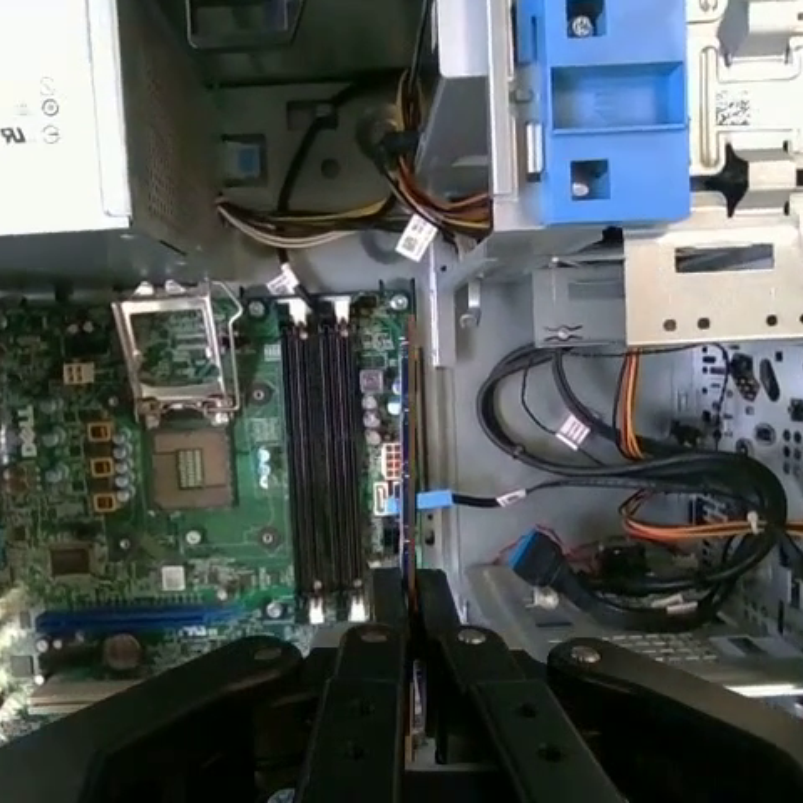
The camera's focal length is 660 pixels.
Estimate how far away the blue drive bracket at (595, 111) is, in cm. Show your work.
Real size ≈ 4.5 cm
Edges: (520, 114), (686, 109)
Apparent size = √((686 - 520)² + (114 - 109)²) = 166 px
Distance from the camera = focal length × real size / apparent size = 660 × 4.5 / 166 = 17.9 cm
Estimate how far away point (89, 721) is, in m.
0.089
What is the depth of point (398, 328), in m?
0.337
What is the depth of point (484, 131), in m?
0.237
